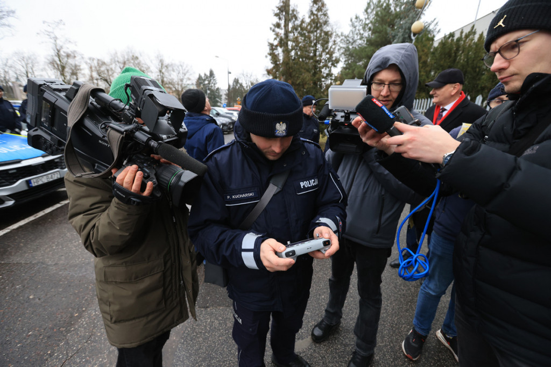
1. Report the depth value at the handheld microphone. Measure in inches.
Approximately 33.2 inches.
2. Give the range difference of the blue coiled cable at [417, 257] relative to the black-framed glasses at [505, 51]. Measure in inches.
Roughly 16.5 inches farther from the camera.
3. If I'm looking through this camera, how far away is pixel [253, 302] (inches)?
42.6 inches from the camera.
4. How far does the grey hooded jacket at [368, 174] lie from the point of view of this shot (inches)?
Maybe 50.2 inches.
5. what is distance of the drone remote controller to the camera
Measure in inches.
Somewhere near 34.2 inches.
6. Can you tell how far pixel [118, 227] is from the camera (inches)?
33.9 inches or so.
